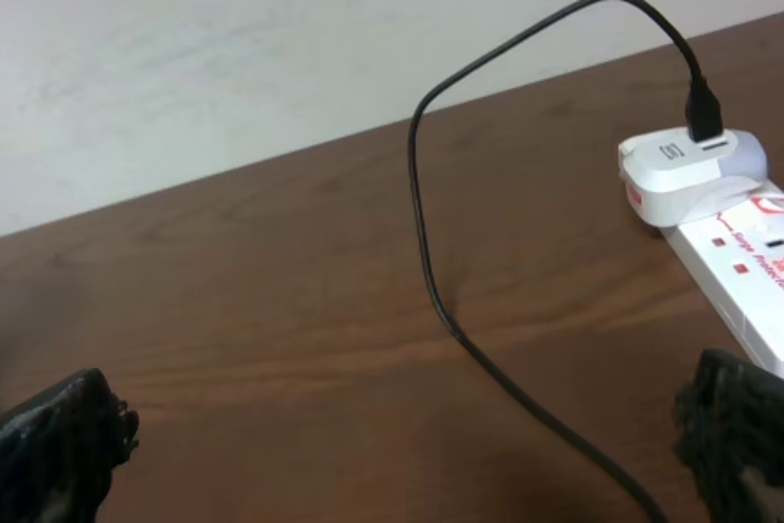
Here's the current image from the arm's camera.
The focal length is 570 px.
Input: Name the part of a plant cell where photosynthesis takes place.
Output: The chloroplast
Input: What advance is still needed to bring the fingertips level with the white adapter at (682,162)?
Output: 0.217m
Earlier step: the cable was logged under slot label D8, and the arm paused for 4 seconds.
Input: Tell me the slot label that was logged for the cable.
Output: Slot D8
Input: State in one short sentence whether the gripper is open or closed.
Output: The gripper is open.
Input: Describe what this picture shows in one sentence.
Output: A black cable runs from a white plug on a white power strip across a brown surface, with dark gripper fingers at the lower left and right edges.
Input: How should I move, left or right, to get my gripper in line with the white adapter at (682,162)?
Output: Right
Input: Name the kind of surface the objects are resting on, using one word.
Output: Wood
